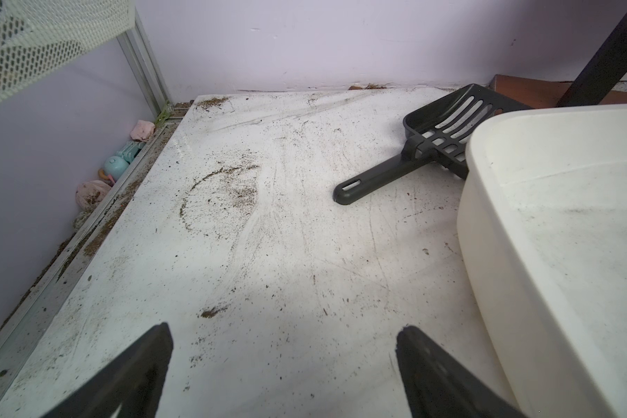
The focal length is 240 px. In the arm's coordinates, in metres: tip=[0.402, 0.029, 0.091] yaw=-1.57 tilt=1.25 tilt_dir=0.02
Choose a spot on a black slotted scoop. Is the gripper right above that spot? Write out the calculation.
Black slotted scoop: at (428, 145)
Where the gripper would land: (296, 381)
Gap right in the image ≈ 0.146 m
Gap up in the image ≈ 0.183 m
Image right, in the arm's axes = (cos(yaw), sin(yaw)) = (cos(-1.57), sin(-1.57)) = (0.001, -1.000)
Image up, in the arm's axes = (-sin(yaw), cos(yaw)) = (1.000, 0.001)
Move = gap right * image right + gap up * image up = 0.146 * (0.001, -1.000) + 0.183 * (1.000, 0.001) = (0.183, -0.146) m
Target = tip + move = (0.402, 0.029) + (0.183, -0.146) = (0.585, -0.117) m
Length of the move = sqrt(0.183^2 + (-0.146)^2) = 0.234 m
Lined up (within 0.02 m)? 0.234 >= 0.02, so no
